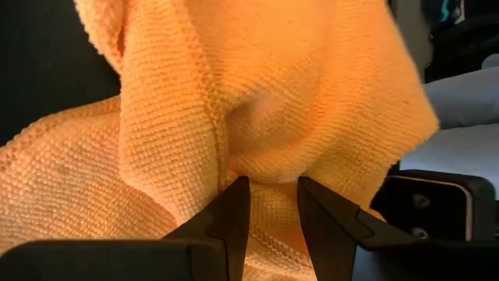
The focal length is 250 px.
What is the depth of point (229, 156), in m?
0.10
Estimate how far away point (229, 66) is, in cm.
9.3
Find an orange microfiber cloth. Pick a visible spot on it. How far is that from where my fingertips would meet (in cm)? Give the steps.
Where the fingertips would meet: at (275, 187), depth ~ 11.0 cm
Orange microfiber cloth: at (270, 94), depth ~ 9.5 cm
Forward = object depth - fingertip depth = 9.5 - 11.0 = -1.5 cm
Right of the fingertips ~ -0.3 cm
Down from the fingertips ~ -3.7 cm
Straight-line distance = sqrt(forward**2 + right**2 + down**2) = sqrt((-1.5)**2 + (-0.3)**2 + (-3.7)**2) = 4.0 cm
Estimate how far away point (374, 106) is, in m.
0.10
